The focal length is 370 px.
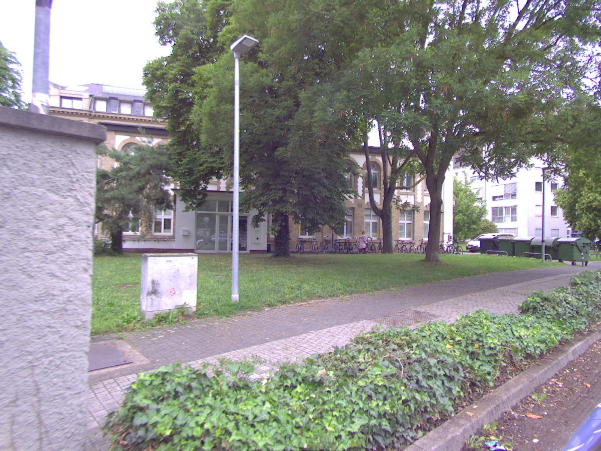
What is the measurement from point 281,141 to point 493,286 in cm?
756

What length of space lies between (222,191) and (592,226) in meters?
33.2

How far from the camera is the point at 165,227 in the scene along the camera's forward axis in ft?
81.3

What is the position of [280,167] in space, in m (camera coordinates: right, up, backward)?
(-0.66, 1.87, -12.55)

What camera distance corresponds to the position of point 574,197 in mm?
34801

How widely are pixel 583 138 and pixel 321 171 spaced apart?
7.69 m

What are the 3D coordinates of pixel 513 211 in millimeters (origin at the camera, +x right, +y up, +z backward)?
(29851, 1970, -51449)

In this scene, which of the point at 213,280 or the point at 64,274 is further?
the point at 64,274

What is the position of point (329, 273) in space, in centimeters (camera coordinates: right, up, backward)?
(85, -136, -1102)

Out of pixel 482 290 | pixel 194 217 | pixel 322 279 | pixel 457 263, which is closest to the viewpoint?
pixel 482 290

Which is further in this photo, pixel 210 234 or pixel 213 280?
pixel 210 234

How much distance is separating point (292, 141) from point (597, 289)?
7.49 metres

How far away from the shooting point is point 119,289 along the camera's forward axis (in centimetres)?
813

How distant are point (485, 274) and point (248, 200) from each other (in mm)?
8357

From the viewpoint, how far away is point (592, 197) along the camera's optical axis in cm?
3284

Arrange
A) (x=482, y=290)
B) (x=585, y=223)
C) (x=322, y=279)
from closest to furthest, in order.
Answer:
(x=482, y=290) < (x=322, y=279) < (x=585, y=223)

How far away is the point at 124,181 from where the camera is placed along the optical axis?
57.4ft

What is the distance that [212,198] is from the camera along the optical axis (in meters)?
23.3

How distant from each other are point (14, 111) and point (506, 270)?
14673mm

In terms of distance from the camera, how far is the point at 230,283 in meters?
8.89

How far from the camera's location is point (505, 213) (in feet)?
172

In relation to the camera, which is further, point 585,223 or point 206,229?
point 585,223

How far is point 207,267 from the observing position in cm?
1360
